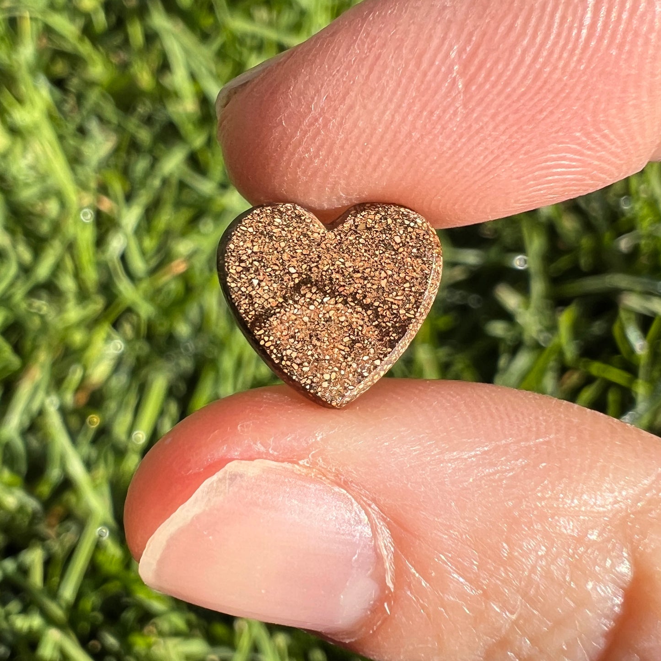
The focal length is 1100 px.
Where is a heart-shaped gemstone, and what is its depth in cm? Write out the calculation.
Location: (329, 292)
Edges: (222, 287), (434, 295)
Span in the image = √((434 - 222)² + (295 - 287)²) = 212 px
Real span ≈ 1.3 cm
Depth = focal length · real span / span in the image = 1100 · 1.3 / 212 = 6.7 cm
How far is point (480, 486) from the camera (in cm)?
6.5
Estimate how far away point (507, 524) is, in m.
0.064
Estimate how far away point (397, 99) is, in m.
0.067
